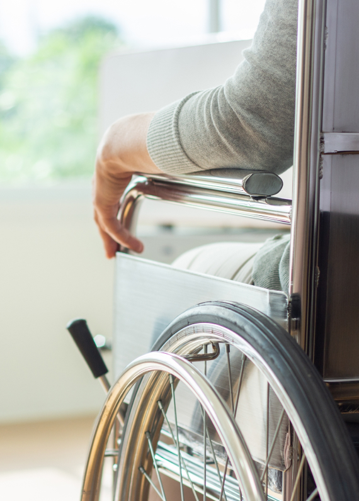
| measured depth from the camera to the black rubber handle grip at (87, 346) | 139.7 centimeters |
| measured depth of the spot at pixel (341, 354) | 104.7 centimeters |
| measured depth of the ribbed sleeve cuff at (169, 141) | 118.9 centimeters |
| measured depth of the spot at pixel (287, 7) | 108.1 centimeters |
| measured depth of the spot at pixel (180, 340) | 111.5 centimeters |
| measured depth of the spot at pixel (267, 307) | 105.4 centimeters |
